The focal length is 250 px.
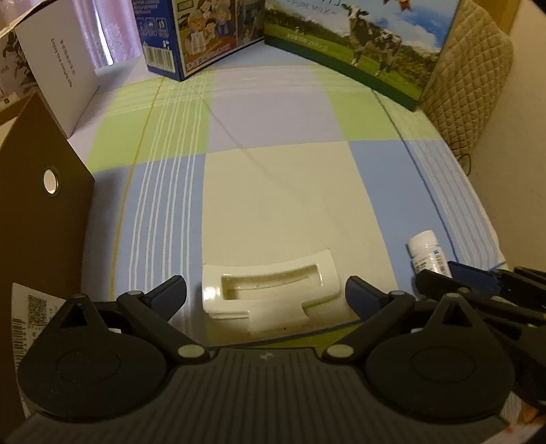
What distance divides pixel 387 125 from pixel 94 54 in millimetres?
1422

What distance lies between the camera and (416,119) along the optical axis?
285 millimetres

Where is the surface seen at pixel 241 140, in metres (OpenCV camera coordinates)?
(-0.026, -0.076, 0.247)

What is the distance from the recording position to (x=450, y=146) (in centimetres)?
58.1

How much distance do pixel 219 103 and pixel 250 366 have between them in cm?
28.4

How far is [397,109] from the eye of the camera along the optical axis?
0.291m

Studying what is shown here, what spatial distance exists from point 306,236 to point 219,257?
0.069m

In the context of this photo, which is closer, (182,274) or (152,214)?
(182,274)

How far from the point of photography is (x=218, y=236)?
19.6 cm

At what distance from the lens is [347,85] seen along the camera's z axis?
0.310 m

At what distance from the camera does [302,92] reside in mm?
293

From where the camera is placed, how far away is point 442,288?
0.452ft

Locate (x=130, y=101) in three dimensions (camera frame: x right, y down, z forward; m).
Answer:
(-0.185, -0.155, 0.283)

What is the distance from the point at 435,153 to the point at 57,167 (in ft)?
1.268

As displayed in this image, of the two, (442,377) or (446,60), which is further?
(446,60)

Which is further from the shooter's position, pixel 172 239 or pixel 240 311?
pixel 172 239

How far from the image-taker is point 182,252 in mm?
188
